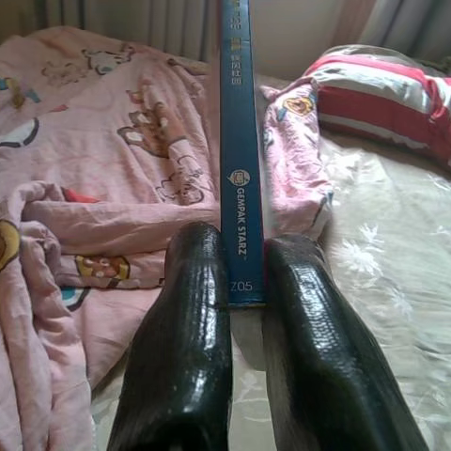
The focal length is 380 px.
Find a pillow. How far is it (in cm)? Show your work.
Location: (443, 117)
Edges: (405, 145), (433, 76)
Size in pixels = √((433 - 405)² + (145 - 76)²) = 74 px
Real size ≈ 18.8 cm
Depth = focal length · real size / size in pixels = 380 · 18.8 / 74 = 96.5 cm
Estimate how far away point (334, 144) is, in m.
1.015
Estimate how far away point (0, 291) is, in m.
0.392
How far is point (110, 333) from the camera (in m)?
0.434
